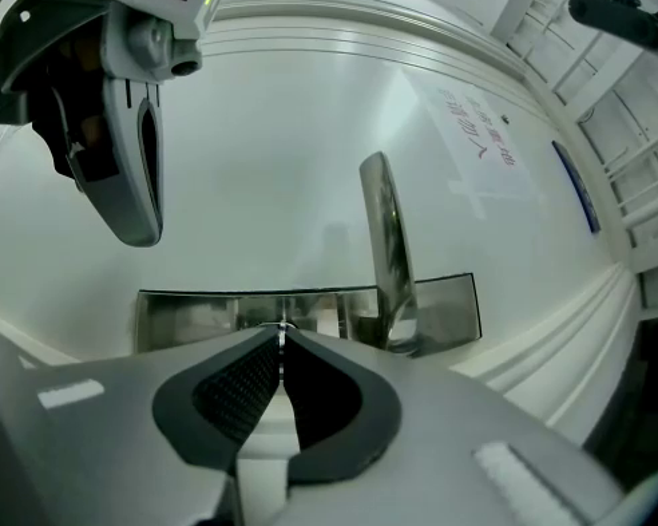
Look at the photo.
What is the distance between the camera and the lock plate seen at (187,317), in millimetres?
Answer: approx. 142 mm
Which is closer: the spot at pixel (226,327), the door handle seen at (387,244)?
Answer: the door handle seen at (387,244)
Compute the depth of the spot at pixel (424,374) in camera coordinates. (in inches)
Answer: approx. 3.1 in
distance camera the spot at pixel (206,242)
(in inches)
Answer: approx. 6.4 in
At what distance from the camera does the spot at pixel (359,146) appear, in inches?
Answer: approx. 8.6 in
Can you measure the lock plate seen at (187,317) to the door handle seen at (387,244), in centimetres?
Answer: approx. 16.3 cm
